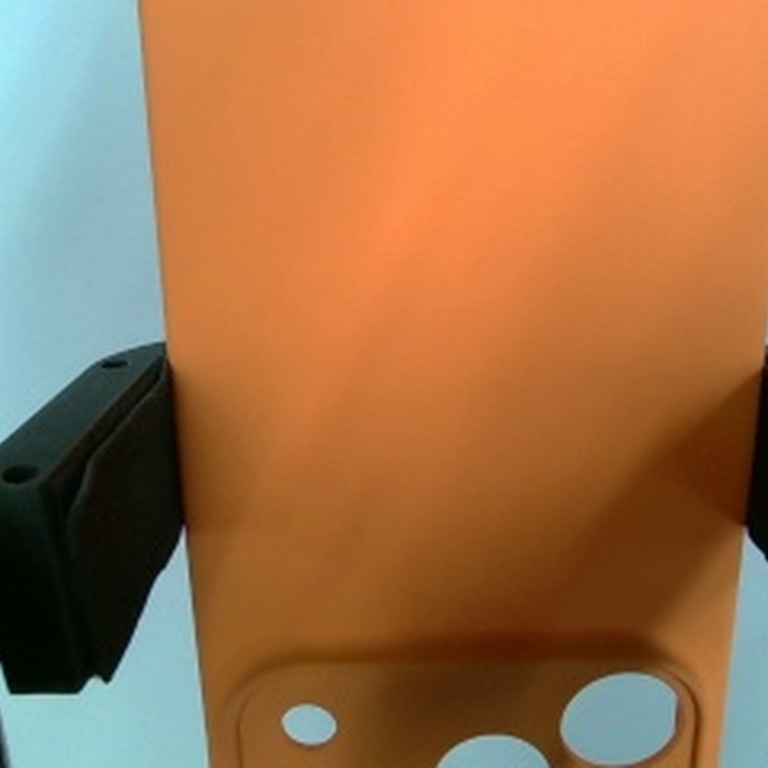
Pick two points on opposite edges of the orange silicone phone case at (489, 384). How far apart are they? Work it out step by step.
Real size ≈ 6.9 cm
Edges: (177, 384), (756, 384)
Size in the image = 756 - 177 = 579 px
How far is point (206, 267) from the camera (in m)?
0.077
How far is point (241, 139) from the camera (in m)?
0.074
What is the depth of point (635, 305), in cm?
8.0
